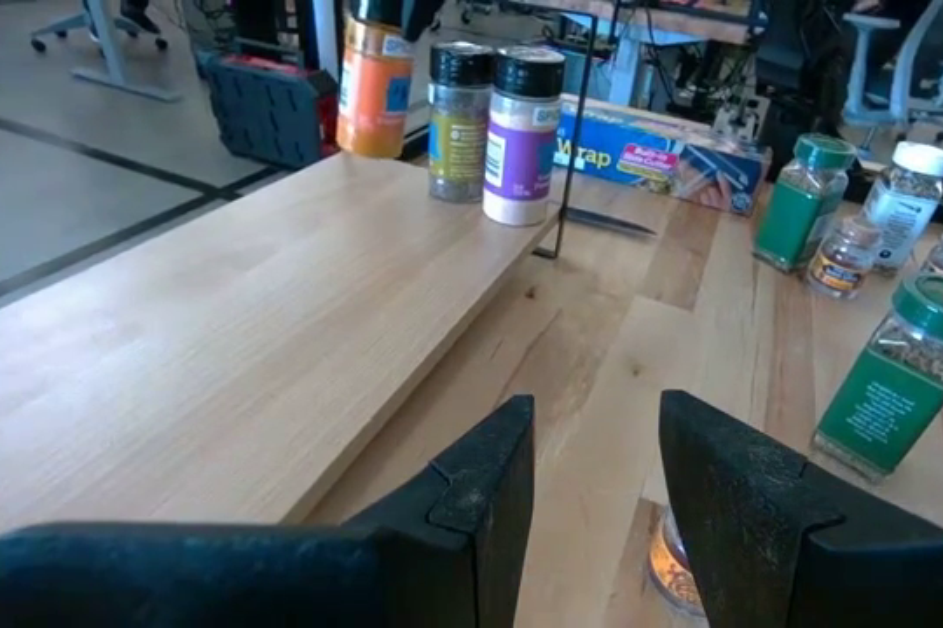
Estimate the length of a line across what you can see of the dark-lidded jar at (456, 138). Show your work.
True span ≈ 10.7 cm
Opposite edges: (451, 201), (464, 43)
Span in the image = √((464 - 451)² + (201 - 43)²) = 159 px
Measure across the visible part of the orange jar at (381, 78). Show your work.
True span ≈ 4.6 cm
Opposite edges: (341, 76), (411, 80)
Span in the image = √((411 - 341)² + (80 - 76)²) = 70 px
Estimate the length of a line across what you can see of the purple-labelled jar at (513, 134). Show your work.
True span ≈ 4.5 cm
Opposite edges: (488, 131), (555, 140)
Span in the image = √((555 - 488)² + (140 - 131)²) = 68 px
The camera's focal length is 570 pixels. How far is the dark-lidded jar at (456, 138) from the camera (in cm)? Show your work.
Distance from the camera = focal length × true span / span in the image = 570 × 10.7 / 159 = 38.4 cm
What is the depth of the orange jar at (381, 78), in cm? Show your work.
Distance from the camera = focal length × true span / span in the image = 570 × 4.6 / 70 = 37.5 cm
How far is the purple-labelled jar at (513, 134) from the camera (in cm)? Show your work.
Distance from the camera = focal length × true span / span in the image = 570 × 4.5 / 68 = 37.7 cm
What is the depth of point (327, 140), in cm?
223.3
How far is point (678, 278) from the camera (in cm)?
45.5
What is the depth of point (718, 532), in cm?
7.8
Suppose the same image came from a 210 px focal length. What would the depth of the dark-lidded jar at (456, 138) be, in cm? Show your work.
Distance from the camera = focal length × true span / span in the image = 210 × 10.7 / 159 = 14.1 cm
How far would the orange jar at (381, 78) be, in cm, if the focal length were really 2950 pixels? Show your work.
Distance from the camera = focal length × true span / span in the image = 2950 × 4.6 / 70 = 193.9 cm
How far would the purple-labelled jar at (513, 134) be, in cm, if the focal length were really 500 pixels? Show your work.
Distance from the camera = focal length × true span / span in the image = 500 × 4.5 / 68 = 33.1 cm
